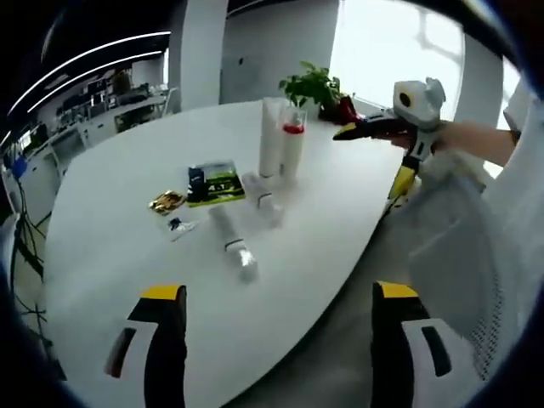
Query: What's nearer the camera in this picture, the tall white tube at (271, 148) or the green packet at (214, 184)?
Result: the tall white tube
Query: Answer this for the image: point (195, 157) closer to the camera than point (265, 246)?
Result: no
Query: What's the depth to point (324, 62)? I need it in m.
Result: approximately 1.895 m
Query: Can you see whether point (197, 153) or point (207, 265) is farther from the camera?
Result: point (197, 153)
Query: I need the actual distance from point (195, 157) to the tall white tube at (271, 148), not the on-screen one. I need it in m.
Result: approximately 0.267 m
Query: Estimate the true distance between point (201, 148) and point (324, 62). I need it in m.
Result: approximately 2.457 m
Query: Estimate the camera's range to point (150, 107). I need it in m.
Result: approximately 2.158 m
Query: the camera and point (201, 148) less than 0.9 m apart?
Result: yes
